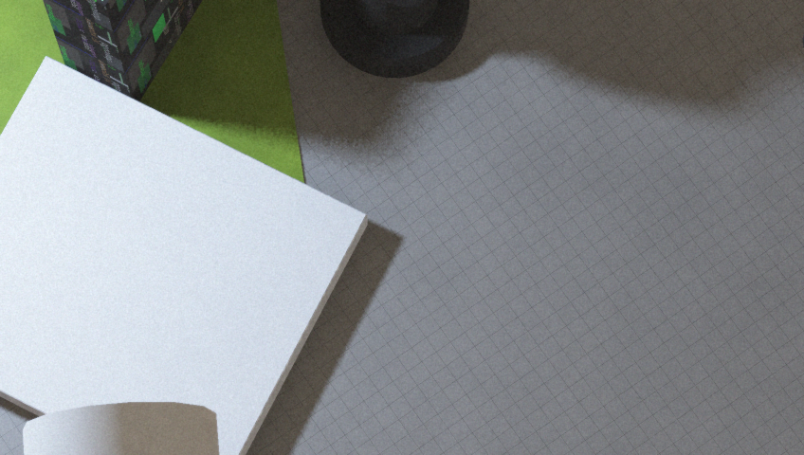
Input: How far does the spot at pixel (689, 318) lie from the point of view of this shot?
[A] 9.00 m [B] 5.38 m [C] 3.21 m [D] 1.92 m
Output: [D] 1.92 m
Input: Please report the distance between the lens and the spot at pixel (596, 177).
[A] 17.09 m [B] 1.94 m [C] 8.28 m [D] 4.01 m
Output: [B] 1.94 m
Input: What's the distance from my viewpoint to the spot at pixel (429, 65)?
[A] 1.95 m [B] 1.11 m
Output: [A] 1.95 m
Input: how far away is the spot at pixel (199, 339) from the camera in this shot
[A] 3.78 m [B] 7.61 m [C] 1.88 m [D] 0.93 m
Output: [C] 1.88 m
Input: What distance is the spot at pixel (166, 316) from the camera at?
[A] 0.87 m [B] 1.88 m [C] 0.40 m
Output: [B] 1.88 m
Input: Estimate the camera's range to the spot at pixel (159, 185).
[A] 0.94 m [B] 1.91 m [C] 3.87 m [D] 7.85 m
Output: [B] 1.91 m
